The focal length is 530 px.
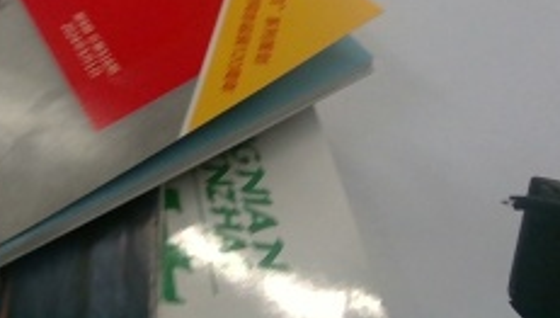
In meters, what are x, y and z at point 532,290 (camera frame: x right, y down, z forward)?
(0.038, 0.020, 0.086)

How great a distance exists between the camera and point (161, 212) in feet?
0.377

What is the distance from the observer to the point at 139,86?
11.7cm

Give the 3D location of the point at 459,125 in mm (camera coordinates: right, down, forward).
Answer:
(53, -10, 168)

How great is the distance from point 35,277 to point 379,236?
0.292 feet

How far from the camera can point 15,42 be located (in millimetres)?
119

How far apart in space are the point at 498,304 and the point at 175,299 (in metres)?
0.084

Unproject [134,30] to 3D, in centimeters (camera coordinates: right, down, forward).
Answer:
(-3.5, -3.1, 12.4)

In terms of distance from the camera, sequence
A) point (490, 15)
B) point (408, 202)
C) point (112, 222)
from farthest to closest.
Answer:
point (490, 15) > point (408, 202) > point (112, 222)

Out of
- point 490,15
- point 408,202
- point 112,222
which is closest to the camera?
point 112,222

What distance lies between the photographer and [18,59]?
11.7 centimetres

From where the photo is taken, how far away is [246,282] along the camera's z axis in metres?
0.116

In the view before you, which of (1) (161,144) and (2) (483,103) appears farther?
(2) (483,103)

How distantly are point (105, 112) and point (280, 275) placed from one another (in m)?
0.053

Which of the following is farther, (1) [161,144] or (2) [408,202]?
(2) [408,202]

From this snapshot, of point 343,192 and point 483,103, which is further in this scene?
point 483,103

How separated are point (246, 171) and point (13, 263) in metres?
0.057

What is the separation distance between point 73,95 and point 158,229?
3.6cm

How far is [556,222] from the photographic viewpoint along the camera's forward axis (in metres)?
0.081

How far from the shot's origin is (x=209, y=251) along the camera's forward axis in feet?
0.388

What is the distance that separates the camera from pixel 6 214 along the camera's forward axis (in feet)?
0.331

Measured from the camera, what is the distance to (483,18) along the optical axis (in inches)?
7.48
